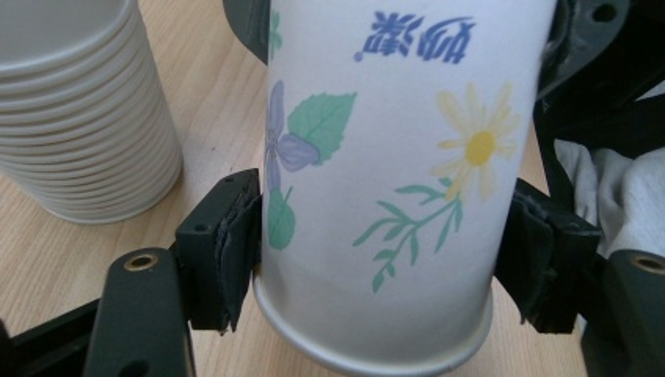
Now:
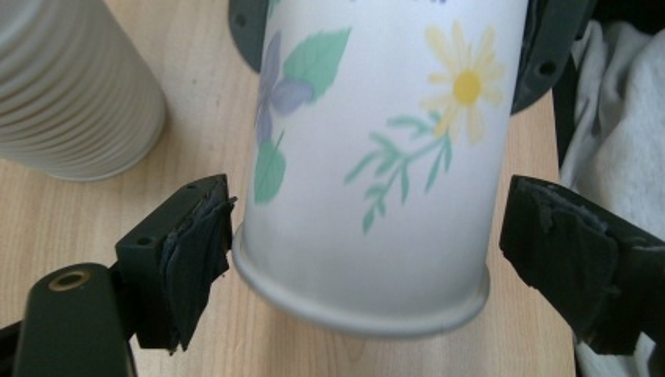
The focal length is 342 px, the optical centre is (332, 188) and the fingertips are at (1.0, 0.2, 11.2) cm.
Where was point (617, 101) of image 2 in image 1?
[616, 208]
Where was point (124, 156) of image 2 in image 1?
[131, 202]
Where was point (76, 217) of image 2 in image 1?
[63, 258]
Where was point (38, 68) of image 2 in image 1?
[82, 87]
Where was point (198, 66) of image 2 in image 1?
[219, 137]
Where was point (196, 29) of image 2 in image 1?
[225, 107]
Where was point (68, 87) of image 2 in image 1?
[100, 114]
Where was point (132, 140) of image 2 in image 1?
[143, 187]
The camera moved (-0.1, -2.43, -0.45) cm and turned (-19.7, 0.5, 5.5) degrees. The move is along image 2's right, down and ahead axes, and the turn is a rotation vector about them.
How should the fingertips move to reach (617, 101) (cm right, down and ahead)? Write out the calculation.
Match in image 1: (616, 208)
Lens distortion: small
With the camera's turn undone = (616, 208) rotated by (19.7, -0.5, -5.5) degrees = (621, 59)
Shift in y = 59 - 101 = -42 px
Pixels from centre = 59 - 188 = -129 px
Depth = (focal length * move down - pixels from centre * move ahead) / shift = (342 * (-2.43) - (-129) * (-0.45)) / (-42) = (-831.06 - 58.05) / (-42) = -889.11 / (-42) = 21.2 cm
Right of the camera ~ 17.9 cm
Down from the camera ~ -5.5 cm
From the fingertips = (right, down, depth) - fingertips = (17.9, -5.5, 21.2) - (1.0, 0.2, 11.2) = (16.9, -5.7, 10.0) cm
Would closing now pinch that exact spot? no
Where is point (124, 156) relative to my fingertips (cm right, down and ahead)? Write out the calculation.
Match in image 1: (131, 202)
Lens distortion: small
With the camera's turn undone = (131, 202) rotated by (19.7, -0.5, -5.5) degrees = (116, 102)
Shift in y = 102 - 156 = -54 px
Pixels from centre = 102 - 188 = -86 px
Depth = (focal length * move down - pixels from centre * move ahead) / shift = (342 * (-2.43) - (-86) * (-0.45)) / (-54) = (-831.06 - 38.7) / (-54) = -869.76 / (-54) = 16.1 cm
Right of the camera = (x - centre x) * depth / focal length = (124 - 332) * 16.1 / 342 = -9.8 cm
Down from the camera = (y - centre y) * depth / focal length = (156 - 188) * 16.1 / 342 = -1.5 cm
From the fingertips = (right, down, depth) - fingertips = (-9.8, -1.5, 16.1) - (1.0, 0.2, 11.2) = (-10.8, -1.7, 4.9) cm
Would closing now pinch that exact spot? no
